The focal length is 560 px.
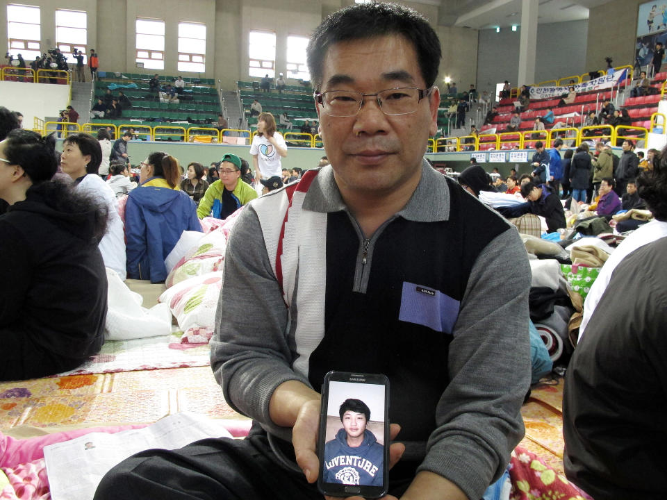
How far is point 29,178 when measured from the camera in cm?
238

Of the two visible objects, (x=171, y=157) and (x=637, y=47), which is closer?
(x=171, y=157)

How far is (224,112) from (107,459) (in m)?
17.8

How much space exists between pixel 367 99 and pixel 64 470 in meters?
1.31

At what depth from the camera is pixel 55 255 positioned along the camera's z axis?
219 cm

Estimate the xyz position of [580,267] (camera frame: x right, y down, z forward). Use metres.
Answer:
(1.19, 0.08, 2.69)

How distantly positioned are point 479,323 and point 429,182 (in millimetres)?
317

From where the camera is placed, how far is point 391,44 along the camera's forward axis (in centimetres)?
106

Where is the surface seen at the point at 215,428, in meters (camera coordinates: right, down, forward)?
(-0.37, 0.56, 1.75)

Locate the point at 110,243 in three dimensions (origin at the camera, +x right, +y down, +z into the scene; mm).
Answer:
(-1532, -45, 3844)

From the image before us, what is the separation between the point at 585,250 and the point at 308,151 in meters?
12.5

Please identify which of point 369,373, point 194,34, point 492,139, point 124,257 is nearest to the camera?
point 369,373

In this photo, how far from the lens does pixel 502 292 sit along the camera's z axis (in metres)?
1.05

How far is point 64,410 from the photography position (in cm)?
207

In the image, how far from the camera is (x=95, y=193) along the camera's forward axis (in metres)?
2.47

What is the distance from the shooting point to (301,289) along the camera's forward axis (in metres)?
1.12

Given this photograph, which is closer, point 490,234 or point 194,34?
point 490,234

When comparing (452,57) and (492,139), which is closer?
(492,139)

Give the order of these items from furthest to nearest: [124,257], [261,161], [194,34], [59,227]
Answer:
[194,34], [261,161], [124,257], [59,227]

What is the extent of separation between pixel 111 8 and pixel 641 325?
2045cm

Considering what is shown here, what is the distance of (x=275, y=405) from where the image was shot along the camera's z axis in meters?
1.03

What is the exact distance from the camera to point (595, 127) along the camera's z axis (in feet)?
38.3

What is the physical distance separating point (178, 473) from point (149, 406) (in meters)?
1.23
